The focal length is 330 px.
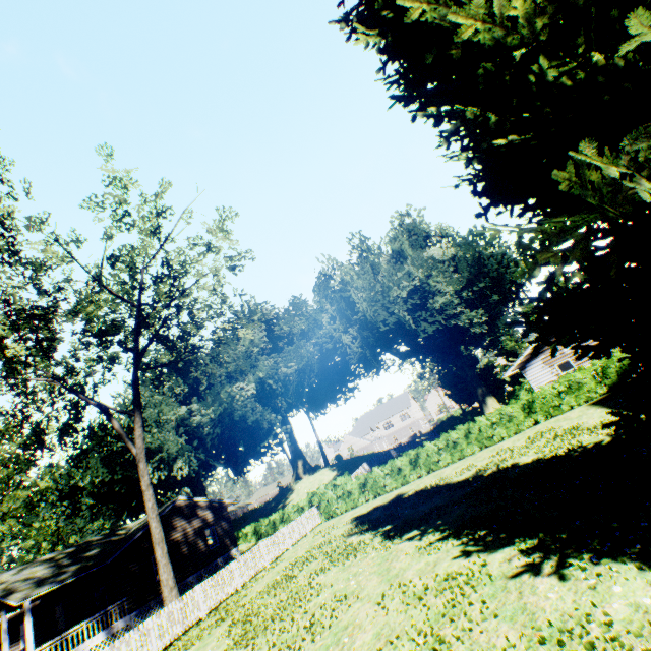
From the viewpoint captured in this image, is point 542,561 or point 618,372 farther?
point 618,372

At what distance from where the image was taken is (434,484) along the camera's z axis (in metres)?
18.7

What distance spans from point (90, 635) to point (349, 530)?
19.2 metres

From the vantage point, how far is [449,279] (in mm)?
29953

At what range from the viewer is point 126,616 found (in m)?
20.3

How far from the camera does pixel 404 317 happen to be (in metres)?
30.8

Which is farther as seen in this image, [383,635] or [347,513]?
[347,513]

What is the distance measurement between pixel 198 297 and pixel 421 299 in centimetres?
1875

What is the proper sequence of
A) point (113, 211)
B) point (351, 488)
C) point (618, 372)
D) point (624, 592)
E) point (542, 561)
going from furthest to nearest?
point (351, 488)
point (618, 372)
point (113, 211)
point (542, 561)
point (624, 592)

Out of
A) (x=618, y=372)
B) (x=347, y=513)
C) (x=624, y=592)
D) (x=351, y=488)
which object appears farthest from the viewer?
(x=351, y=488)

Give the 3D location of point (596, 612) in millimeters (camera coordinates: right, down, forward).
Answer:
(3888, 4121, 4668)

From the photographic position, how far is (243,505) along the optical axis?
7588cm

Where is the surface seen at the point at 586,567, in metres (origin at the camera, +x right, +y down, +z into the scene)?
(4.57, 4.24, 5.71)

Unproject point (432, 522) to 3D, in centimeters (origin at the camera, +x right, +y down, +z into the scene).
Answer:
(407, 747, 1235)

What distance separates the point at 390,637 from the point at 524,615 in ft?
9.16

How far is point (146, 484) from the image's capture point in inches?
697

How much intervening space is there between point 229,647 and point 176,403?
112 ft

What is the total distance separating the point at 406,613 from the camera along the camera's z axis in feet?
23.4

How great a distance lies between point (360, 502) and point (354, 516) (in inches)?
119

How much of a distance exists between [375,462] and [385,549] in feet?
99.4

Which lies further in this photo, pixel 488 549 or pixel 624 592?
pixel 488 549

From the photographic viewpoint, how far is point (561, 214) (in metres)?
6.09

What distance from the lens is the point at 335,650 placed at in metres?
7.11
